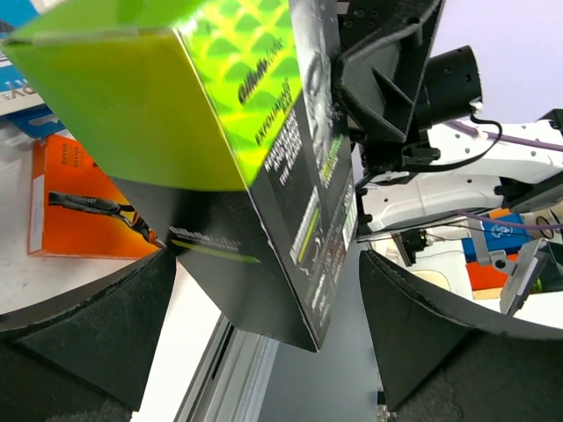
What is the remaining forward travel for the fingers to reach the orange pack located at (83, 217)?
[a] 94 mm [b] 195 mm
a
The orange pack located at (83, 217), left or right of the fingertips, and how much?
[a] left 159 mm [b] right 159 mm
a
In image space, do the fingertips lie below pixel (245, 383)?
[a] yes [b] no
b
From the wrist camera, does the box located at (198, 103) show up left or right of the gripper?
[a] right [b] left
b
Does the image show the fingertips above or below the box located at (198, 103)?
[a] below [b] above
a
